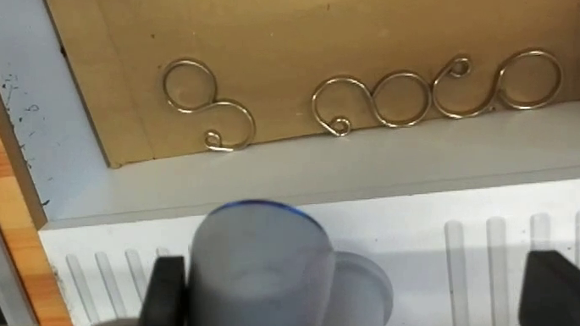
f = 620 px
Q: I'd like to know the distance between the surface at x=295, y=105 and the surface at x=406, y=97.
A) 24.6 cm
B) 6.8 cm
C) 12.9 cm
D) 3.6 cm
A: B
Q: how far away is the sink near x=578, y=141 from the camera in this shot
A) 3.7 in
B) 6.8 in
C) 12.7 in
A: C
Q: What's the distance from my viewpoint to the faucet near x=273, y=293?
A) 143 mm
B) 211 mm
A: A
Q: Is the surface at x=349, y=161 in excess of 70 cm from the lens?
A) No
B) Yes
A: A
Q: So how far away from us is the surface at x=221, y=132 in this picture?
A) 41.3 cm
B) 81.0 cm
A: A
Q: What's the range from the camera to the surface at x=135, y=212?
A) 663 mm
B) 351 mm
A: B
